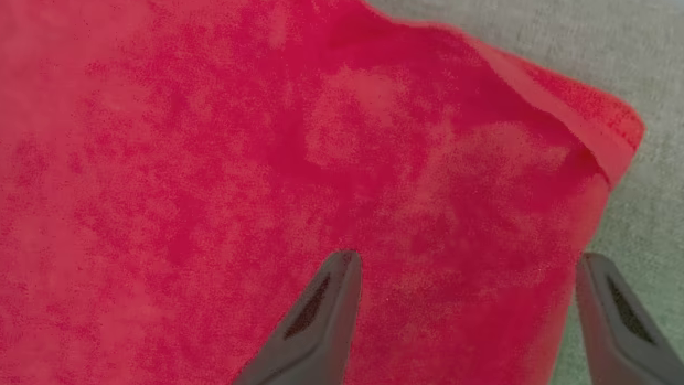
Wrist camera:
Quick sanity check: pixel <675, 198> more than 70 millimetres out from the camera? Return JSON.
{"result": true}
Looking at this photo, what's the depth of pixel <76, 199> in mm? Return JSON.
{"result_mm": 154}
Depth of pixel <114, 254> from the viewer in mm? Return JSON.
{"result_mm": 149}
